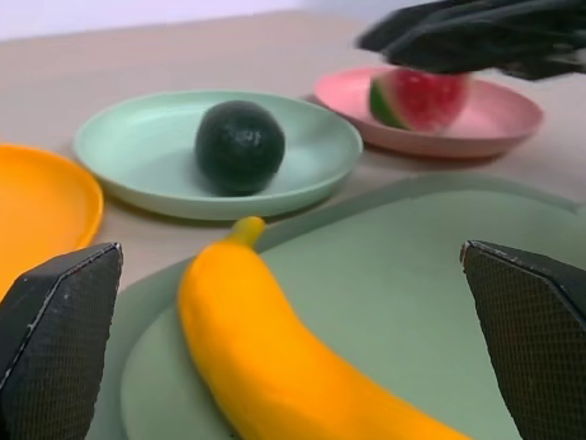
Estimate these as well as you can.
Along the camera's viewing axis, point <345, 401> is 0.141 metres out.
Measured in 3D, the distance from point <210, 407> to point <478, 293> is 0.110 metres.
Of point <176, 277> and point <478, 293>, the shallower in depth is point <478, 293>.
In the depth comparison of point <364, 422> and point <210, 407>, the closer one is point <364, 422>.
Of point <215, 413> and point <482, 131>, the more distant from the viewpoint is point <482, 131>.
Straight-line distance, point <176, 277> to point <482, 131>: 0.298 metres.
